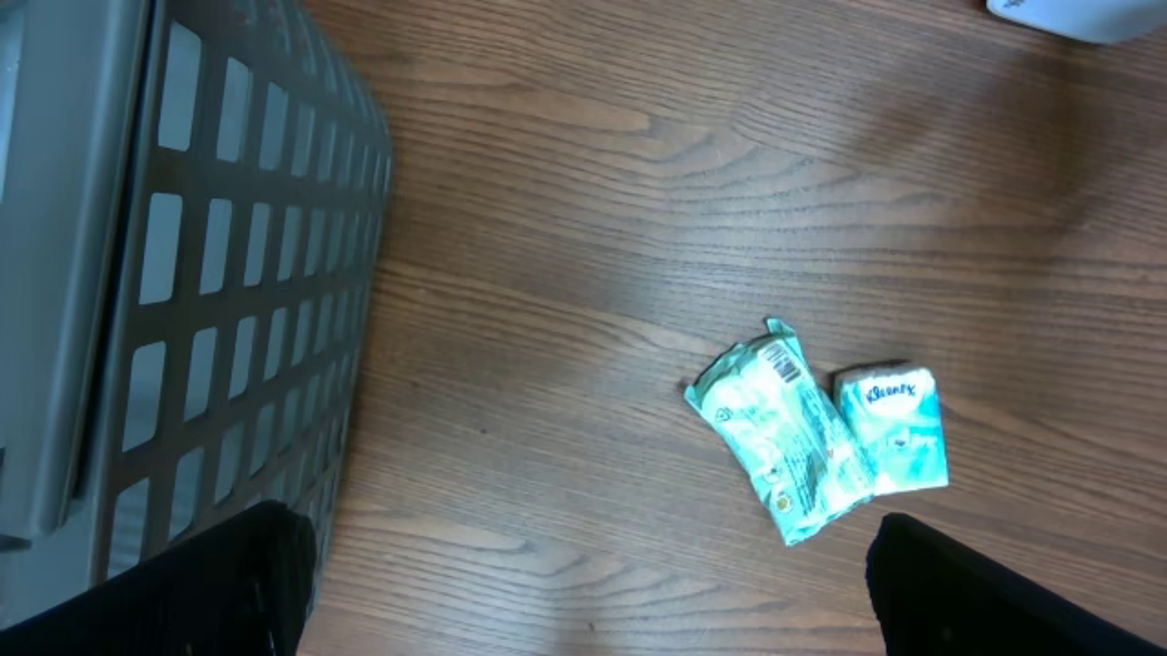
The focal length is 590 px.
[request] Let me know whether the teal foil packet located at 755,394 exceeds 6 inches in width. Reply YES or NO.
[reply] NO.
[request] What's the end-to-end length of the teal foil packet located at 755,394? A rough figure will do. Reply in plain English.
[reply] The longest side of the teal foil packet located at 755,394 is approximately 5 inches.
[request] Please tell me whether the grey lattice basket or the teal foil packet located at 755,394 is farther from the camera. Reply in plain English.
[reply] Comparing the grey lattice basket with the teal foil packet located at 755,394, the object at greater depth is the teal foil packet.
